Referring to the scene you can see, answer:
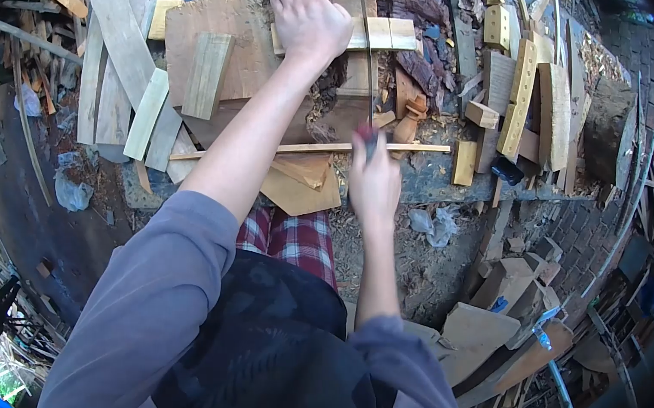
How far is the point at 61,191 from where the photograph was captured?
102.4 centimetres

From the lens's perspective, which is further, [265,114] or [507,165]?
[507,165]

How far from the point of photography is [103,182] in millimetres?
1062

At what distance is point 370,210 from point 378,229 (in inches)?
1.10

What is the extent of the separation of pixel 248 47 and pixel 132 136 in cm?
30.9

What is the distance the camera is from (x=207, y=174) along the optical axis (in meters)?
0.213

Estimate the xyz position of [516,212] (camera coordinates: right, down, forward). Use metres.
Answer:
(1.278, 0.056, 1.433)

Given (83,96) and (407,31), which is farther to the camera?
(83,96)

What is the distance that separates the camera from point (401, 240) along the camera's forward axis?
4.843 ft

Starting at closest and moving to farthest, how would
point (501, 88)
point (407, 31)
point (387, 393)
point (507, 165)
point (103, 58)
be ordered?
point (387, 393), point (407, 31), point (103, 58), point (501, 88), point (507, 165)

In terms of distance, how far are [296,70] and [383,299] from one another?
12.64 inches

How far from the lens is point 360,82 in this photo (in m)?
0.358

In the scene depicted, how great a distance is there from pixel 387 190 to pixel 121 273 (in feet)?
1.029

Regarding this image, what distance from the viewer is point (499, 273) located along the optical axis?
4.261ft

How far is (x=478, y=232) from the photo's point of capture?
1521 mm

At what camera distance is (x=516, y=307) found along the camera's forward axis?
140.6 cm

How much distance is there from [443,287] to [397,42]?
5.928ft

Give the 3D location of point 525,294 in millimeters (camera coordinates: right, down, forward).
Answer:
(1373, 598, 1332)

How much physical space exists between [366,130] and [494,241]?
149.4 cm

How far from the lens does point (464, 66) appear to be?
1.587 feet

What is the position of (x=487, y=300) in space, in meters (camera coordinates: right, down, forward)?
(1.019, 0.587, 1.344)

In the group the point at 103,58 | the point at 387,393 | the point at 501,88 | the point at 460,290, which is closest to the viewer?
the point at 387,393

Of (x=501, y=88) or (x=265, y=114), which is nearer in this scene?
(x=265, y=114)
